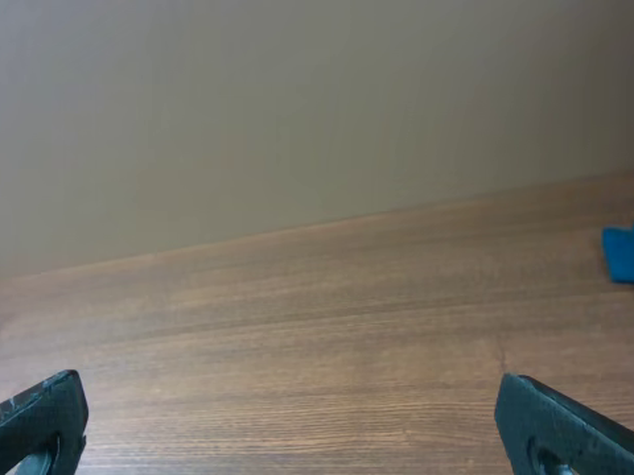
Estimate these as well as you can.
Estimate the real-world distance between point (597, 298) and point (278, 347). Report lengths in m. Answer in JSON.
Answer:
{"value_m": 0.281}
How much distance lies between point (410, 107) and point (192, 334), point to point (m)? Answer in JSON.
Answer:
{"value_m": 0.379}
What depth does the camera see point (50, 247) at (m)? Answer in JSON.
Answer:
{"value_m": 0.709}
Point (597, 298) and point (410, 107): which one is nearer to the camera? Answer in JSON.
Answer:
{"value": "point (597, 298)"}
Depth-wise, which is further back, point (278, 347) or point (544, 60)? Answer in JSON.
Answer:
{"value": "point (544, 60)"}
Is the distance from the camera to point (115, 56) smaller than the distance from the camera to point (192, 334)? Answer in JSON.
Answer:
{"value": false}
